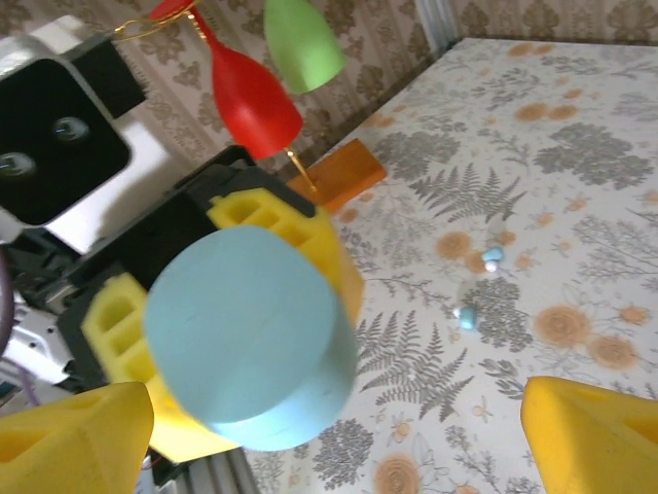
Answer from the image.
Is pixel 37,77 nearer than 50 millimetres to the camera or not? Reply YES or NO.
NO.
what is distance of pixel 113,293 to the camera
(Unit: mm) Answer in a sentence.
Measured from the camera, pixel 113,293 is 121 millimetres away.
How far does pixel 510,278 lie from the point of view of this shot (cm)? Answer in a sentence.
Looking through the camera, pixel 510,278 is about 40.2 centimetres away.
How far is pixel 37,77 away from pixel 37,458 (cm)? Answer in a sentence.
In the real scene, pixel 37,77 and pixel 37,458 are separated by 9.5 centimetres, point to point.
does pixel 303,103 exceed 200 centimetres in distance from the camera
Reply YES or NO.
NO.
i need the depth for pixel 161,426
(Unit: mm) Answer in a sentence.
Pixel 161,426 sits 101 millimetres from the camera.
